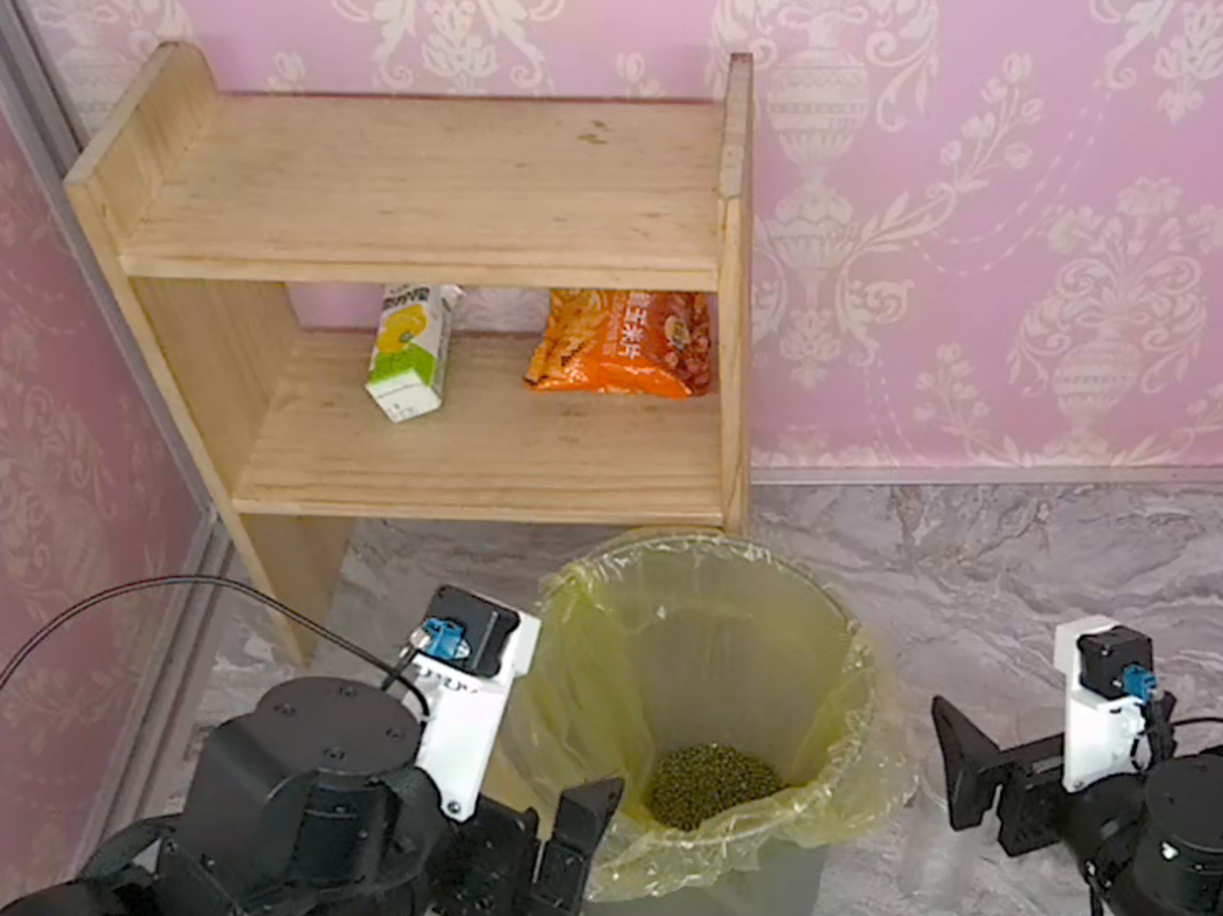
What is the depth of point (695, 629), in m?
0.86
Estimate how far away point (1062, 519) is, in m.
1.20
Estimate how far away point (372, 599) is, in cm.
114.0
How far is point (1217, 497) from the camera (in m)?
1.22
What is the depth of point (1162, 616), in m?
1.12
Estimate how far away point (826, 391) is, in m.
1.18
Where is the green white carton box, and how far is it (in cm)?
(406, 375), 94.2 cm
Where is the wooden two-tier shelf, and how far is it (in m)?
(274, 421), 0.979 m
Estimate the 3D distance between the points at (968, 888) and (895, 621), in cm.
26.9
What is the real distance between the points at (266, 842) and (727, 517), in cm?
55.0
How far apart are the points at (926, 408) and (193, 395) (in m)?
0.66
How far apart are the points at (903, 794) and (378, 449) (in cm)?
50.0
